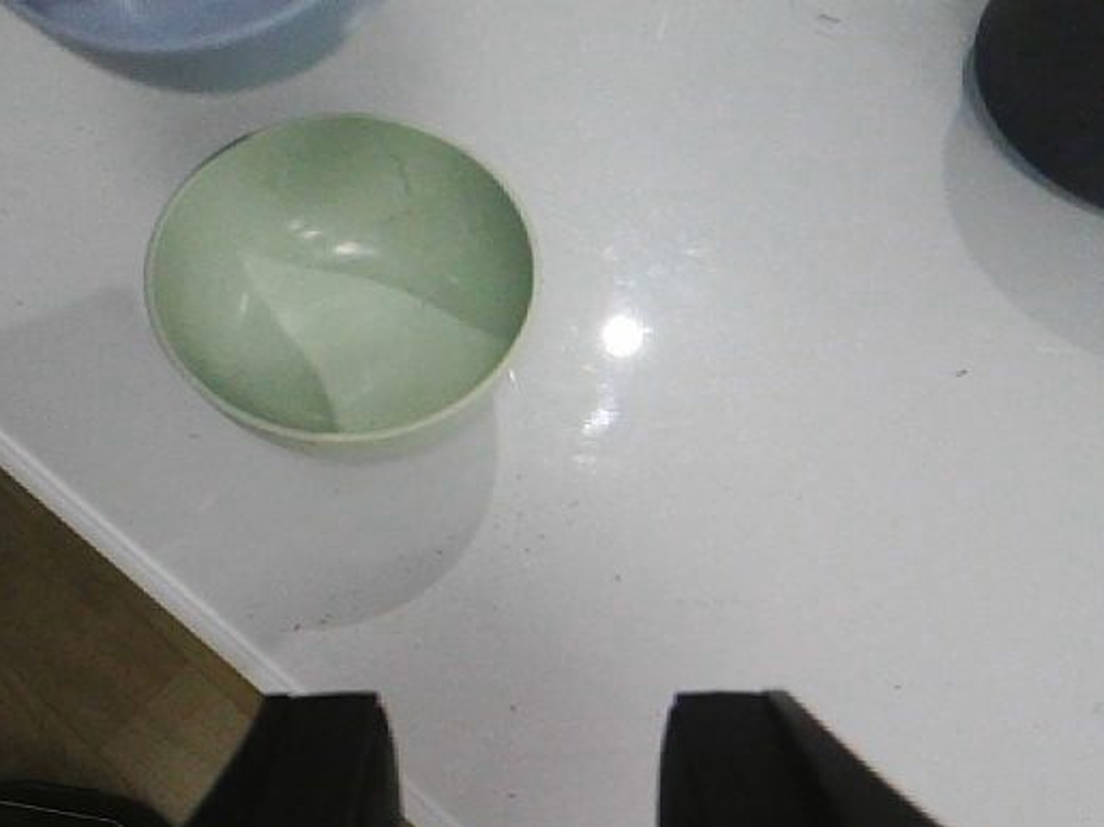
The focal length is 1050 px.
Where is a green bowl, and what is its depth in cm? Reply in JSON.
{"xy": [341, 288], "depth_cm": 41.3}
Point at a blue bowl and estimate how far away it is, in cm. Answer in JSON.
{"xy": [217, 37], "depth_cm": 27.0}
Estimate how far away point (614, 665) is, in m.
0.372
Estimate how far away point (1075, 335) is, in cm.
43.9
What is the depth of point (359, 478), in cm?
39.2
